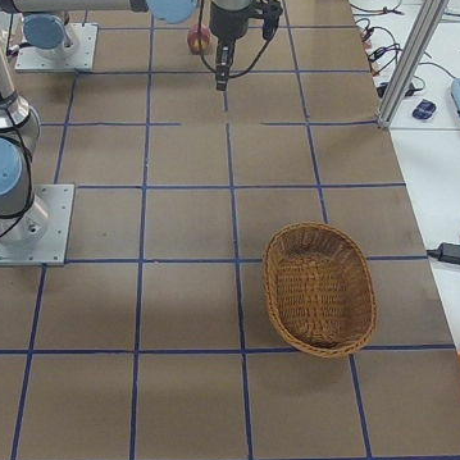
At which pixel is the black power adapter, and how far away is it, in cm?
(447, 250), 126.1 cm
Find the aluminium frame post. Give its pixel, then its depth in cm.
(433, 13), 110.0 cm
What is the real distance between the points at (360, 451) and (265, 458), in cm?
19.3
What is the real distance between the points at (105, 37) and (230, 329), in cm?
117.4
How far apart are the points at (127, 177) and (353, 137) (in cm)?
67.7
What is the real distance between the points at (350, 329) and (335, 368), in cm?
9.4
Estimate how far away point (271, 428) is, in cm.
97.8
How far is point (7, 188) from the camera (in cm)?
104.1
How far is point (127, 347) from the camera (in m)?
1.069
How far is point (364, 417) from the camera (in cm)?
98.5
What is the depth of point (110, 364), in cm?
105.3
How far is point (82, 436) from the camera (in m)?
0.976
